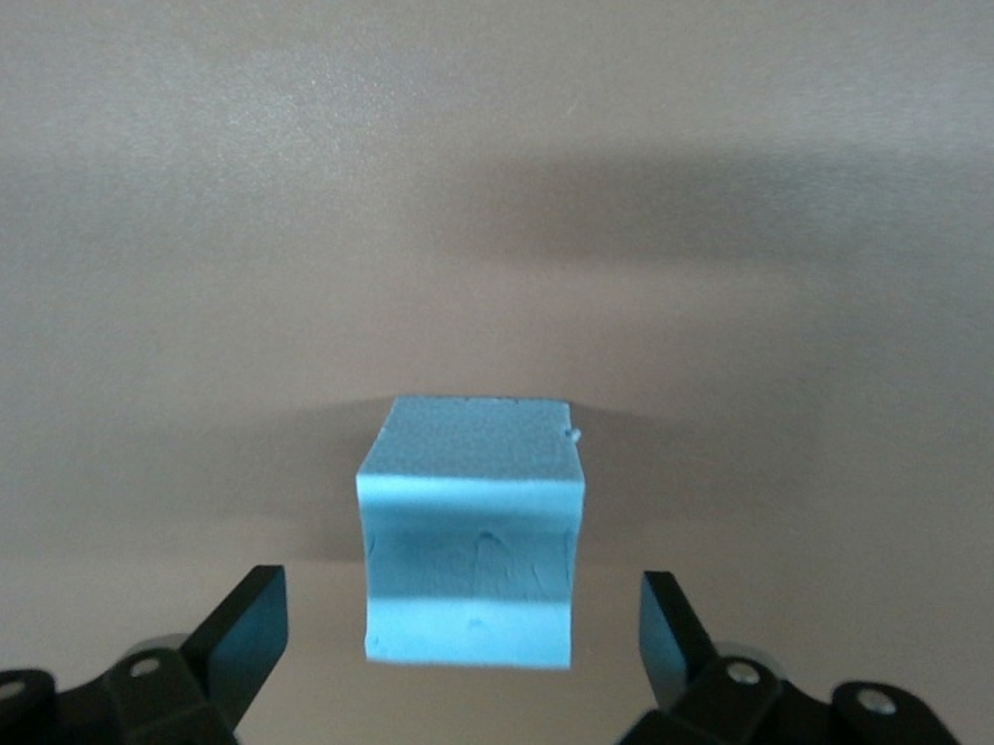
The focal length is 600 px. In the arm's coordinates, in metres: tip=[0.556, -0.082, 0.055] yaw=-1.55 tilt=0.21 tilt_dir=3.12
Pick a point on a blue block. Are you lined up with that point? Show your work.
Blue block: at (468, 534)
Spot straight below the gripper: (464, 606)
Gap right in the picture ~ 0.003 m
Gap up in the picture ~ 0.026 m
Picture right, in the arm's axes = (cos(yaw), sin(yaw)) = (cos(-1.55), sin(-1.55)) = (0.021, -1.000)
Picture up, in the arm's axes = (-sin(yaw), cos(yaw)) = (1.000, 0.021)
Move = gap right * picture right + gap up * picture up = 0.003 * (0.021, -1.000) + 0.026 * (1.000, 0.021) = (0.026, -0.002) m
New position = tip + move = (0.556, -0.082) + (0.026, -0.002) = (0.582, -0.084) m
Distance to move = sqrt(0.026**2 + (-0.002)**2) = 0.026 m
Lined up (within 0.02 m)? 0.026 >= 0.02, so no
